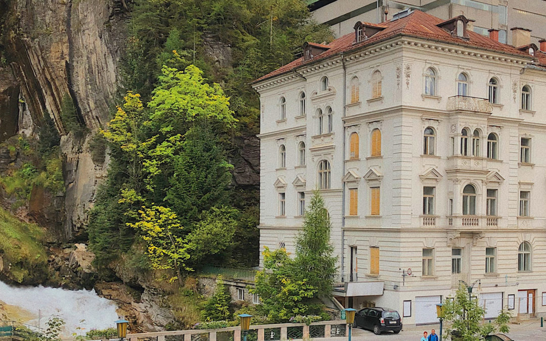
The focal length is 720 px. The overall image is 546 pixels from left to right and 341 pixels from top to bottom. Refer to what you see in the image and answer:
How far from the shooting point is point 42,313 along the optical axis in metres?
53.6

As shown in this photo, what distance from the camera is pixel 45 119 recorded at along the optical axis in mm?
70312

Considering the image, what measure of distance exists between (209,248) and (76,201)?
738 inches

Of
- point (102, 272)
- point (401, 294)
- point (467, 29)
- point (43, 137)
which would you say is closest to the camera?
point (401, 294)

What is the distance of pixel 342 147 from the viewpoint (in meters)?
43.5

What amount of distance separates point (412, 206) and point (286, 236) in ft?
39.8

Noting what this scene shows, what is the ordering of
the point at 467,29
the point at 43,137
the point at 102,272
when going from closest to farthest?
the point at 467,29
the point at 102,272
the point at 43,137

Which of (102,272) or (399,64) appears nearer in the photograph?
(399,64)

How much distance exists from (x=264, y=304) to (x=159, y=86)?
22561 millimetres

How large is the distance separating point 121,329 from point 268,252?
53.1 feet

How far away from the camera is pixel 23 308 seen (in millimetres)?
54719

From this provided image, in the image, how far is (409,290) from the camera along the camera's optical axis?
38.6 metres

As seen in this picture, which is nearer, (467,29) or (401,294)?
(401,294)

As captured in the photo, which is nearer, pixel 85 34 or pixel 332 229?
pixel 332 229

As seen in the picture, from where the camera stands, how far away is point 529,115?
4459 cm

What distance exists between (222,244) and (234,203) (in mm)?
7137

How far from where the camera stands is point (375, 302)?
39.8m

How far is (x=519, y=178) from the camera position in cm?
4416

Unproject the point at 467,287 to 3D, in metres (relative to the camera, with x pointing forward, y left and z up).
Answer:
(38.34, -10.37, -6.26)

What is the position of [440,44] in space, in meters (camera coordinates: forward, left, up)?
(39.84, -9.27, 6.98)

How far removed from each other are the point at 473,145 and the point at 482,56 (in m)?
5.27

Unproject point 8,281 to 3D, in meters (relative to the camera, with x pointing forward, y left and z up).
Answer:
(59.25, 21.82, -9.17)

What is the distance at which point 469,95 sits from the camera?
4141 centimetres
